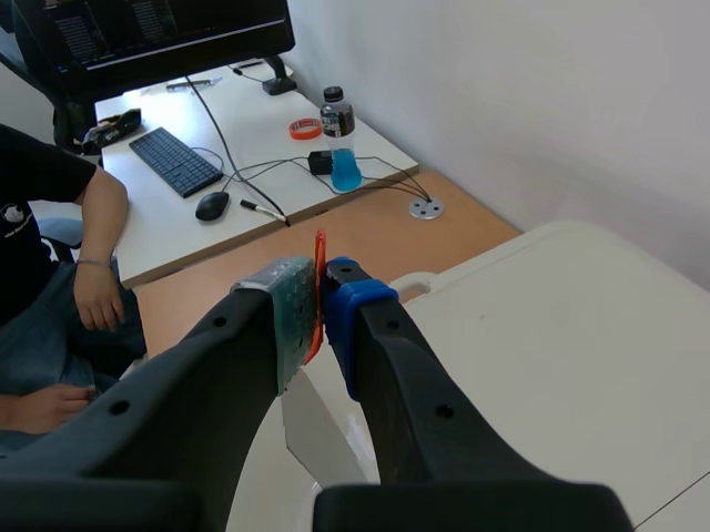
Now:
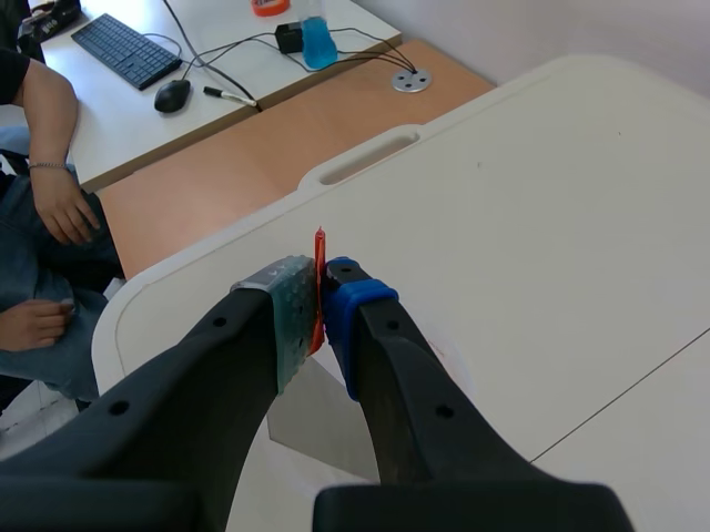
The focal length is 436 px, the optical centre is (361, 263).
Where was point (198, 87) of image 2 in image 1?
[235, 199]
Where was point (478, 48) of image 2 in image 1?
[486, 186]
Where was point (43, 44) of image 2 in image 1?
[104, 150]
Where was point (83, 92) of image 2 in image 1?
[135, 196]
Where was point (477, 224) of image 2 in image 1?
[478, 372]
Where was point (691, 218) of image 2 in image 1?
[663, 382]
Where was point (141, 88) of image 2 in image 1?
[185, 196]
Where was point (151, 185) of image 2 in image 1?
[185, 287]
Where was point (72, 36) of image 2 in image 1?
[130, 144]
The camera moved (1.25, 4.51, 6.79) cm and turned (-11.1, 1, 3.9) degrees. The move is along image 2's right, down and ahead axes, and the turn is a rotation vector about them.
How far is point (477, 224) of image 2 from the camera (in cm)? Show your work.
Match in image 1: (478, 372)
Lens distortion: small
Corrected for the turn = (478, 372) rotated by (11.1, -1, -3.9) degrees = (471, 278)
Shift in y = 278 − 224 = 54 px
Pixels from centre = 278 − 263 = 15 px
Depth = (focal length × move down − pixels from centre × move ahead) ÷ shift = (436 × 4.51 − 15 × 6.79) ÷ 54 = (1966.36 − 101.85) ÷ 54 = 1864.51 ÷ 54 = 34.5 cm
